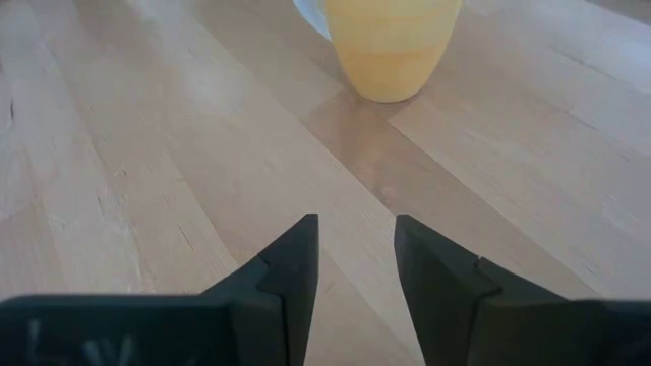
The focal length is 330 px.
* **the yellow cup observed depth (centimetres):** 19.7
